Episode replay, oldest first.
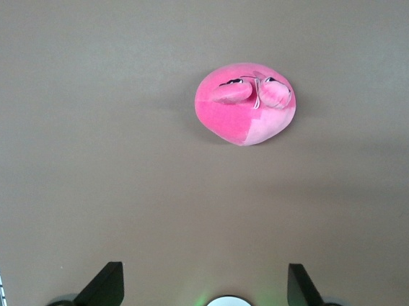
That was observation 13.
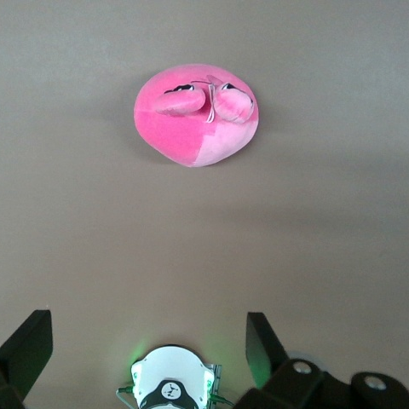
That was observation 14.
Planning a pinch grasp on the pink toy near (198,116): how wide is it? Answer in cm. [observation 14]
18.0
